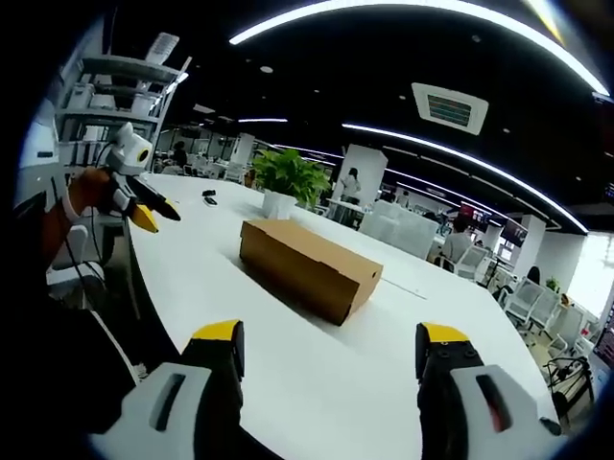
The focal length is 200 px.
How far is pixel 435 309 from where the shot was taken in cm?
50.4

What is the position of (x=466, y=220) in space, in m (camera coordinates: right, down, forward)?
(2.698, -0.235, 3.059)

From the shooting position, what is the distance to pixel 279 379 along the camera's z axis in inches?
7.66

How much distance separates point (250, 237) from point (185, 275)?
169 mm

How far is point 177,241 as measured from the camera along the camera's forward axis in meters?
0.41

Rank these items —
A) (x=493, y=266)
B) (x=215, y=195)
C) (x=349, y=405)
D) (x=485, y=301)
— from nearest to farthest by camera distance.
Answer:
(x=349, y=405)
(x=485, y=301)
(x=215, y=195)
(x=493, y=266)

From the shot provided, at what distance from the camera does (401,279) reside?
26.23 inches

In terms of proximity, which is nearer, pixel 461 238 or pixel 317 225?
pixel 317 225

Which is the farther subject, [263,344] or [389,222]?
[389,222]

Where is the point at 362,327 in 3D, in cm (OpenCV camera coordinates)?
(7.8, 17.9, 35.1)

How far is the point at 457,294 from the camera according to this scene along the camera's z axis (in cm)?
67.2

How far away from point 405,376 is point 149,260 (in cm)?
51.5

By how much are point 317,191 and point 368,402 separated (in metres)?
0.85

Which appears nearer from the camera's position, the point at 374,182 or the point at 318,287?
the point at 318,287

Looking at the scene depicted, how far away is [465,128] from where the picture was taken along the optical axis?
2.21m

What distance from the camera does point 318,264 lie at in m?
0.34

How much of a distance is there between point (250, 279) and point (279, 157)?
583mm

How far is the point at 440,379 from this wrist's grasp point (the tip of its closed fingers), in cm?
8.5

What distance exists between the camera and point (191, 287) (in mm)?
292

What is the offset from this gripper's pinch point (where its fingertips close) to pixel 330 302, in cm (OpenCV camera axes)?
(0.5, 6.4, 20.9)

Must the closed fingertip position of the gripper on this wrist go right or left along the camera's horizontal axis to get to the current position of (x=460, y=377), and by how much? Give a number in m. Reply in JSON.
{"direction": "right", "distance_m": 0.036}

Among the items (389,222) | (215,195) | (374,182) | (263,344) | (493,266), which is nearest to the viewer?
(263,344)

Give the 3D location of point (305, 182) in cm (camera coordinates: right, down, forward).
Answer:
(-6.9, -22.5, 87.4)

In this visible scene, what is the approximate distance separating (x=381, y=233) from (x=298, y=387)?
119.5 cm

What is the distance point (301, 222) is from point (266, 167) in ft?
1.11

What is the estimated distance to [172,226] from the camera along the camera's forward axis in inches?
18.61

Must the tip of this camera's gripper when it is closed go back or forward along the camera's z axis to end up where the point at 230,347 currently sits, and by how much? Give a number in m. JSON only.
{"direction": "back", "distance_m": 0.053}
